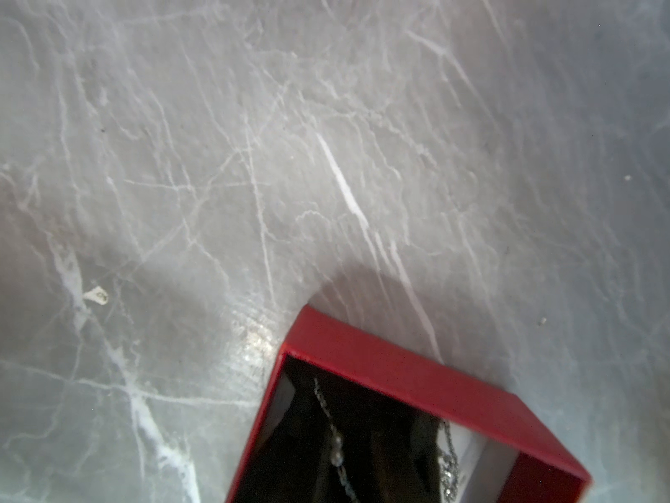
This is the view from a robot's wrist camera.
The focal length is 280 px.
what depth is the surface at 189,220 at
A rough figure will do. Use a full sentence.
The photo places the surface at 189,220 at a depth of 97 mm.

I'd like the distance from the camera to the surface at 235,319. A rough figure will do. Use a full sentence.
The distance between the camera and the surface at 235,319 comes out to 100 mm.

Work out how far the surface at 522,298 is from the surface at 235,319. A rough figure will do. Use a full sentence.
The segment joining the surface at 522,298 and the surface at 235,319 has a length of 100 mm.

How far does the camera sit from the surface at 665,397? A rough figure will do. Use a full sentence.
Judging by eye, the surface at 665,397 is 96 mm from the camera.

